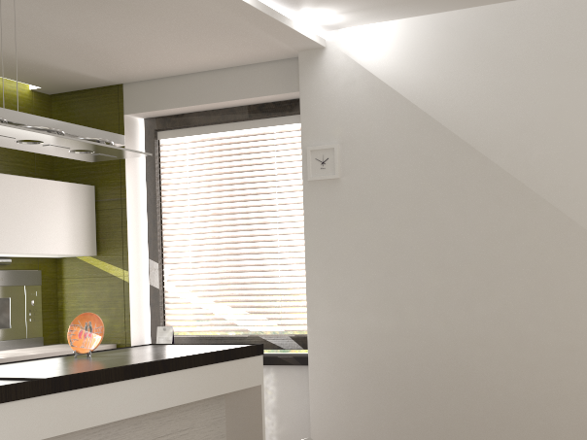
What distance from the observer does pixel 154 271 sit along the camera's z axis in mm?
5399

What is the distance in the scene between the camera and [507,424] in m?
4.09

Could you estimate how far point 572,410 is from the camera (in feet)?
13.0

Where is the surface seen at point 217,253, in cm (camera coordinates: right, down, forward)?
(-46, 21, 525)

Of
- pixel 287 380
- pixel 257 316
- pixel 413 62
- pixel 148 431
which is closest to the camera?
pixel 148 431

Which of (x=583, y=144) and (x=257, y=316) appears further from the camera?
(x=257, y=316)

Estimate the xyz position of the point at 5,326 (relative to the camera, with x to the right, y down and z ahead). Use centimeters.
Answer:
(-168, 63, 511)

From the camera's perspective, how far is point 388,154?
14.6 ft

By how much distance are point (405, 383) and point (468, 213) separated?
921mm

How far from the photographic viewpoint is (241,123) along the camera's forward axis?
5.19 m

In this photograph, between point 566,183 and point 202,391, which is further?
point 566,183

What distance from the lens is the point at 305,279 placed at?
497 centimetres

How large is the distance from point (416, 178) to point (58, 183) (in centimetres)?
213

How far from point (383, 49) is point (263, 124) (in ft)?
3.12

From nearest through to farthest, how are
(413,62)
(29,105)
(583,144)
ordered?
(583,144)
(413,62)
(29,105)

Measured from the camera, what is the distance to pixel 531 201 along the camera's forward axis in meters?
4.11

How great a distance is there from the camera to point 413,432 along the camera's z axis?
4.30m

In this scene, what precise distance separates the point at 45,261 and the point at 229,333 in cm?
890

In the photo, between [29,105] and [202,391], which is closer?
[202,391]

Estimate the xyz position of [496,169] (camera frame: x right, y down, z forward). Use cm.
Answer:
(99, -25, 419)

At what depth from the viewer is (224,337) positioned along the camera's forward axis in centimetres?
514

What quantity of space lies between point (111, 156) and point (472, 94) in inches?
69.9

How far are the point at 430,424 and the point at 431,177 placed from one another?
125 cm
